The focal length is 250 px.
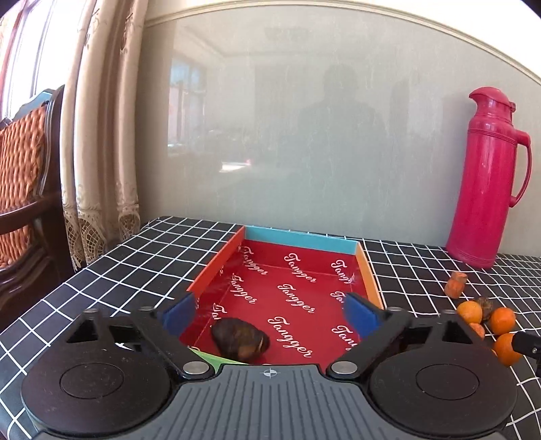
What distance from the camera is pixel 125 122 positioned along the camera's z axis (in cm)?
47.2

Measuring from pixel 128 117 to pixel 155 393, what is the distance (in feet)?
1.990

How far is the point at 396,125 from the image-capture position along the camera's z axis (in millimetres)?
454

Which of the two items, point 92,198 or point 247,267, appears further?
point 92,198

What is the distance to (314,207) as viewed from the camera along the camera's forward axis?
0.546 metres

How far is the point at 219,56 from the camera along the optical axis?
1.529 ft

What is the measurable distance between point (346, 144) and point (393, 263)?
260 millimetres

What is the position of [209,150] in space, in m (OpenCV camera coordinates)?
(-0.140, -0.192, 0.547)

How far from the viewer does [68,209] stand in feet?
1.501

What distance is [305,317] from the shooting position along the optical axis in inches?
10.38

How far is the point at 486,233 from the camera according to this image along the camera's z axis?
0.374m

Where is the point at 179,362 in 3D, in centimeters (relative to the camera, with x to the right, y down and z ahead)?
(-2.6, 3.6, 6.2)

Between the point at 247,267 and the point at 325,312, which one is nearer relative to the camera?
the point at 325,312

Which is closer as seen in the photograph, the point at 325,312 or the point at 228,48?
the point at 325,312

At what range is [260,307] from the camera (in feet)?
0.904

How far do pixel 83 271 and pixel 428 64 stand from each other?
2.516 ft

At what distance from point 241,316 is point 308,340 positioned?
0.248 ft

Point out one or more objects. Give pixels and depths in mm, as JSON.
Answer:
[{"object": "dark wrinkled fruit", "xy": [241, 343], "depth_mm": 181}, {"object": "box", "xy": [306, 241], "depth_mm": 349}]
